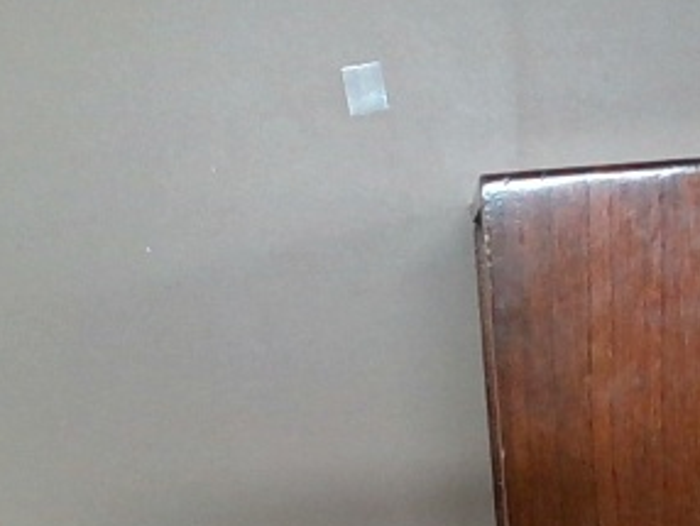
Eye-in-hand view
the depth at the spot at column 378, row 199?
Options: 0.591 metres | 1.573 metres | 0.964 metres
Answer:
0.591 metres
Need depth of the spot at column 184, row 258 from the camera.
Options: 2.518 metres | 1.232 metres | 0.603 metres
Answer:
0.603 metres
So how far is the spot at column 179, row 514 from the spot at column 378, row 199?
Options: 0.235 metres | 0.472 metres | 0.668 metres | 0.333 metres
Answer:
0.235 metres
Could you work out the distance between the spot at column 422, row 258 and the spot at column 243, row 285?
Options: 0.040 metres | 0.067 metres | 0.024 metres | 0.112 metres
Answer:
0.112 metres
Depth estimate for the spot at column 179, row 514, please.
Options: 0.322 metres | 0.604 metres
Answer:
0.604 metres
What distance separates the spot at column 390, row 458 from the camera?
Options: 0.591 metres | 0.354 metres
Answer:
0.591 metres
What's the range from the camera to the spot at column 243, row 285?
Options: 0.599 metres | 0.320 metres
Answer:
0.599 metres
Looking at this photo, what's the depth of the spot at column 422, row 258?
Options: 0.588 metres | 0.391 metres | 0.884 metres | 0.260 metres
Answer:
0.588 metres
